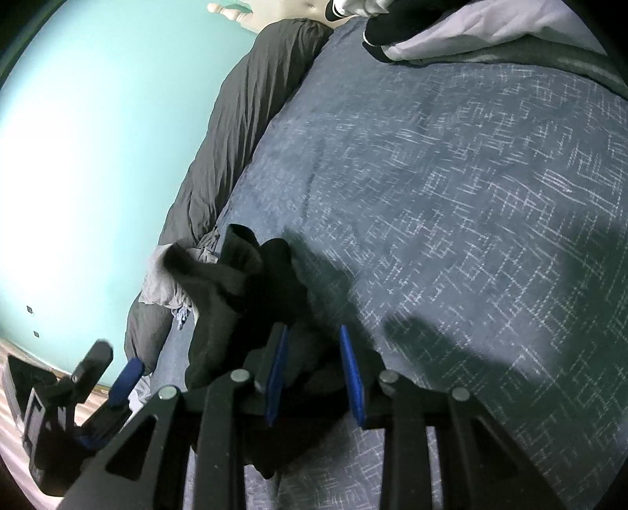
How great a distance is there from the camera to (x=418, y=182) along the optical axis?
15.7 cm

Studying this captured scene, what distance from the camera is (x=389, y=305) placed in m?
0.157

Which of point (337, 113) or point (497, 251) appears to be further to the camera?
point (337, 113)

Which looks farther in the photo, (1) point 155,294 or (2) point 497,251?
(1) point 155,294

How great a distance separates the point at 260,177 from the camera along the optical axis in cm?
53.9

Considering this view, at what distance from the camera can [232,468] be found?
40mm

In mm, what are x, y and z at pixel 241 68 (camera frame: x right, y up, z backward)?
(-247, 694, -585)

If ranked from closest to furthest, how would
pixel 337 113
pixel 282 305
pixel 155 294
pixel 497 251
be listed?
pixel 497 251, pixel 282 305, pixel 337 113, pixel 155 294

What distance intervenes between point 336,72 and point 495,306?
0.538 meters

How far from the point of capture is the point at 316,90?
452mm

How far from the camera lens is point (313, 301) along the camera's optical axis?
227 mm

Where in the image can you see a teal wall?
(79, 156)

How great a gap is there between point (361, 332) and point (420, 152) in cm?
14.8

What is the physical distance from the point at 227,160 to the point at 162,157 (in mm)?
484

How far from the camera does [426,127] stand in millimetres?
161

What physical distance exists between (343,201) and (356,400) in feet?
0.635

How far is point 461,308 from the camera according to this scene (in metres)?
0.106

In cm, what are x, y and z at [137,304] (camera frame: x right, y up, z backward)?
(-91.5, -18.0, -101.2)
